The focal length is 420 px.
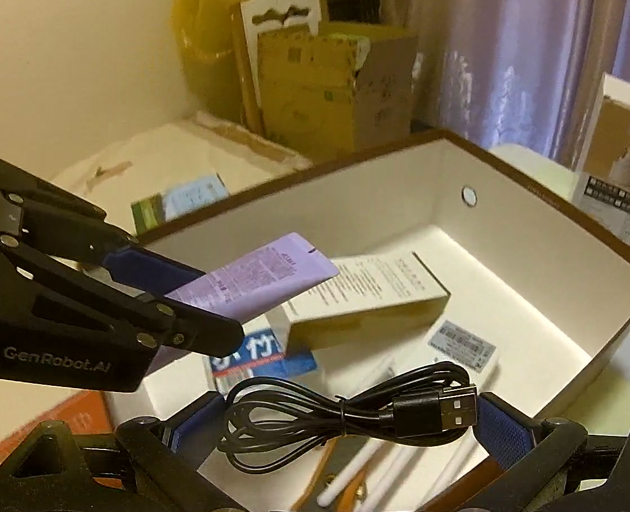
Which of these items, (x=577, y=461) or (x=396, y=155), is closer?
(x=577, y=461)

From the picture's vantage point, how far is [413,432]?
4.66 inches

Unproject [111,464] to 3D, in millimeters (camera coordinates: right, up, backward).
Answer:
(-46, -44, -77)

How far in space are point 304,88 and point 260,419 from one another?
3.663 ft

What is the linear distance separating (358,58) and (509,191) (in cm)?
75.9

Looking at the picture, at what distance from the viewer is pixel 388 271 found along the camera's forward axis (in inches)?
13.19

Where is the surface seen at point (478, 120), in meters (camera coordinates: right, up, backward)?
(0.642, 0.555, -1.540)

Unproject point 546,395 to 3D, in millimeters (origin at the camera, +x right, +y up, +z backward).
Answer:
(183, -108, -285)

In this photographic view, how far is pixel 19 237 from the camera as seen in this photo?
0.390 feet

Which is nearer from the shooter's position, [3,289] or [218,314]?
[3,289]

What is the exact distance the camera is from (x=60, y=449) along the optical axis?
6.8 cm

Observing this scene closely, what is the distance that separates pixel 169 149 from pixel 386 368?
1220mm

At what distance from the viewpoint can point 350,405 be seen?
0.129 metres

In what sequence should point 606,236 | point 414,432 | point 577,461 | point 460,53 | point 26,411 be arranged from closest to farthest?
1. point 577,461
2. point 414,432
3. point 606,236
4. point 26,411
5. point 460,53

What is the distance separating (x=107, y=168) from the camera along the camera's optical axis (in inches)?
50.52

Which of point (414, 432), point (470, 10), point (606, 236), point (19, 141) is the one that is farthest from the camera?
point (470, 10)

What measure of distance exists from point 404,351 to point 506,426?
238 millimetres

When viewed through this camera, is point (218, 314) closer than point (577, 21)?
Yes

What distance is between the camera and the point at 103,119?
4.390 ft

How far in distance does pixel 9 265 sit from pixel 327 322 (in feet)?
0.715

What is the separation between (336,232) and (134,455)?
0.327 meters

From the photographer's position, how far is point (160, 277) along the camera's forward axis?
0.196 m

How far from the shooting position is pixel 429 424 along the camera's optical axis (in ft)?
0.385
